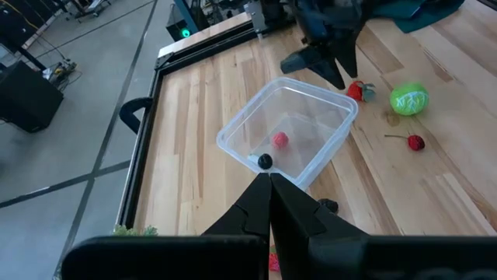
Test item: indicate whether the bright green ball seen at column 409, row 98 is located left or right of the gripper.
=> right
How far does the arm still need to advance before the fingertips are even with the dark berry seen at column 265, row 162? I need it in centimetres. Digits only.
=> 26.9
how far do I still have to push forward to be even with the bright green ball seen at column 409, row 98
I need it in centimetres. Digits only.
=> 26.1
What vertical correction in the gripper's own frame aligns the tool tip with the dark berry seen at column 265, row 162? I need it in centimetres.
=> down 11.1
